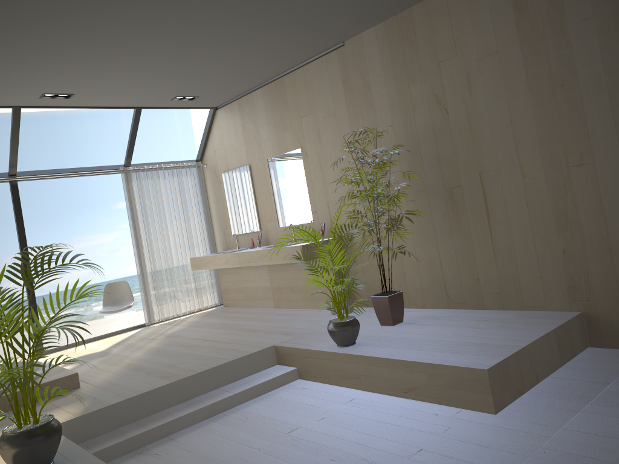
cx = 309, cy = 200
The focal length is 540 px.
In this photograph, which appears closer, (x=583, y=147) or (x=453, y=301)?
(x=583, y=147)

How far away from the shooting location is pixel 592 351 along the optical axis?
3.88 meters

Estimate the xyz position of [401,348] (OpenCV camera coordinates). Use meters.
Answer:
(0.66, 1.07, 3.86)

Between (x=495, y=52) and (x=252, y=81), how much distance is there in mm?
3018

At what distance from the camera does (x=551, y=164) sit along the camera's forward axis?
405 cm

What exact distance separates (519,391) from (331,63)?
12.1 ft

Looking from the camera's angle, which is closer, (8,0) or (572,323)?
(8,0)

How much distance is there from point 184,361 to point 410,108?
304 cm

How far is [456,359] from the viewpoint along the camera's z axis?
339cm

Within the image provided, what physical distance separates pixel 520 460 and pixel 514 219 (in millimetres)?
2175

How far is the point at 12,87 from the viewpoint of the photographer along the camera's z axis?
513cm

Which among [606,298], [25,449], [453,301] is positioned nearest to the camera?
[25,449]

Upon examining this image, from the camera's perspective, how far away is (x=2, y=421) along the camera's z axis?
12.4ft

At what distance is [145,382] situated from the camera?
13.7 feet

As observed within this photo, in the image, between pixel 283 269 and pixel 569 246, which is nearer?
pixel 569 246

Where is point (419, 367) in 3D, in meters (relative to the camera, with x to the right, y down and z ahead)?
(0.71, 1.09, 3.47)

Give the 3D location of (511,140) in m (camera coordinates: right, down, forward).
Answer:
(1.61, -0.47, 4.26)

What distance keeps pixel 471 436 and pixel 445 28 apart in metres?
3.25

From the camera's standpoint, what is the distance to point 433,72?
15.5ft

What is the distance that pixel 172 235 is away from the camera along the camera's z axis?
729cm

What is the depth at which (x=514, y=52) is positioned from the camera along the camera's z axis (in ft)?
13.7

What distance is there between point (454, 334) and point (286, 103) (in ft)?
11.2

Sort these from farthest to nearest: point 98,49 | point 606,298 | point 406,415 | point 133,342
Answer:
point 133,342 → point 98,49 → point 606,298 → point 406,415
